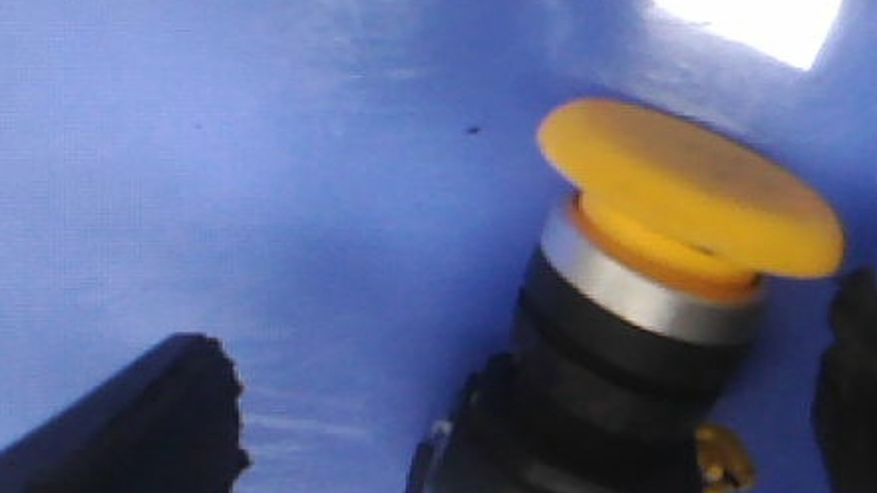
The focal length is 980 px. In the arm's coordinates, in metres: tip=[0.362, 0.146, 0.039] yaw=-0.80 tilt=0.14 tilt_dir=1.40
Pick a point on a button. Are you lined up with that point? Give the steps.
Button: pixel (635, 370)
Spot straight below the gripper: (525, 428)
Error right in the picture ≈ 0.013 m
Error up in the picture ≈ 0.010 m
Picture right, in the arm's axes = (cos(yaw), sin(yaw)) = (cos(-0.80), sin(-0.80)) = (0.697, -0.717)
Picture up, in the arm's axes = (-sin(yaw), cos(yaw)) = (0.717, 0.697)
Move = error right × picture right + error up × picture up = 0.013 × (0.697, -0.717) + 0.010 × (0.717, 0.697) = (0.016, -0.002) m
Target = tip + move = (0.362, 0.146) + (0.016, -0.002) = (0.378, 0.144) m
Distance to move = √(0.016² + (-0.002)²) = 0.016 m
Lined up (within 0.02 m)? 0.016 < 0.02, so yes
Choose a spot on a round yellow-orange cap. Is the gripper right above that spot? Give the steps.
Round yellow-orange cap: pixel (685, 187)
Spot straight below the gripper: (525, 428)
Error right in the picture ≈ 0.017 m
Error up in the picture ≈ 0.032 m
Picture right, in the arm's axes = (cos(yaw), sin(yaw)) = (cos(-0.80), sin(-0.80)) = (0.697, -0.717)
Picture up, in the arm's axes = (-sin(yaw), cos(yaw)) = (0.717, 0.697)
Move = error right × picture right + error up × picture up = 0.017 × (0.697, -0.717) + 0.032 × (0.717, 0.697) = (0.035, 0.010) m
Target = tip + move = (0.362, 0.146) + (0.035, 0.010) = (0.397, 0.156) m
Distance to move = √(0.035² + 0.010²) = 0.036 m
Lined up (within 0.02 m)? 0.036 ≥ 0.02, so no
